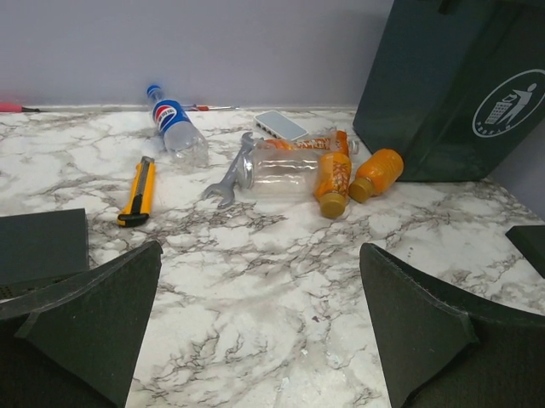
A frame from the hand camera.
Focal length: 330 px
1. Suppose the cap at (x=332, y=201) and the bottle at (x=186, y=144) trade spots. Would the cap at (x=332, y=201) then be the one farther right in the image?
No.
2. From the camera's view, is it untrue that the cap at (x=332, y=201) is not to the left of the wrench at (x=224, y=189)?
No.
